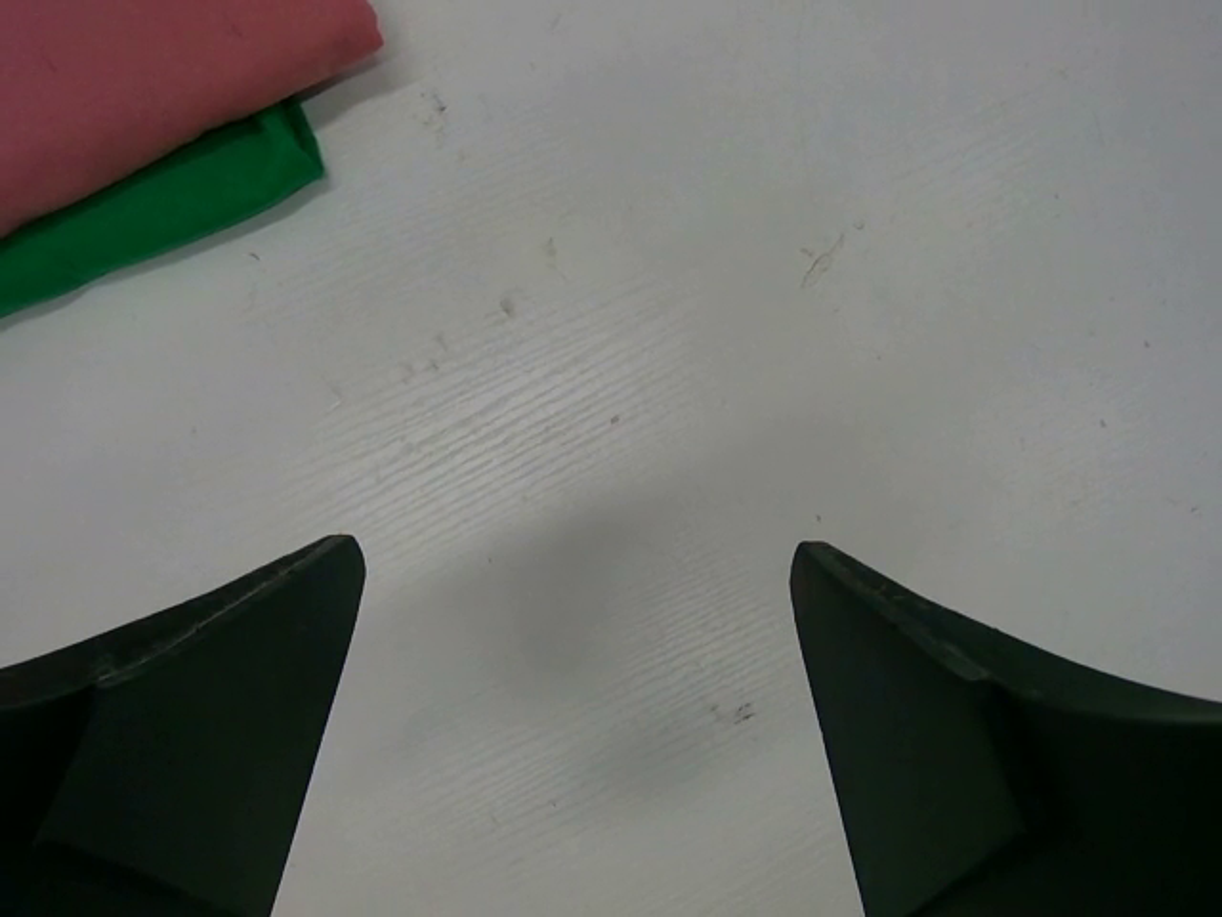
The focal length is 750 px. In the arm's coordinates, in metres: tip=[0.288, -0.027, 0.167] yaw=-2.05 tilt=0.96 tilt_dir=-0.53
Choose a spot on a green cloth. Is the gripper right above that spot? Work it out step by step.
Green cloth: at (172, 211)
Going straight down, the gripper lands at: (565, 540)
Offset right in the picture: about -0.147 m
Offset up in the picture: about 0.122 m
Picture right, in the arm's axes = (cos(yaw), sin(yaw)) = (cos(-2.05), sin(-2.05)) = (-0.461, -0.887)
Picture up, in the arm's axes = (-sin(yaw), cos(yaw)) = (0.887, -0.461)
Move = offset right * picture right + offset up * picture up = -0.147 * (-0.461, -0.887) + 0.122 * (0.887, -0.461) = (0.176, 0.074) m
Goal = tip + move = (0.288, -0.027) + (0.176, 0.074) = (0.464, 0.047) m
Distance to move = sqrt(0.176^2 + 0.074^2) = 0.191 m
Lined up (within 0.02 m)? 0.191 >= 0.02, so no
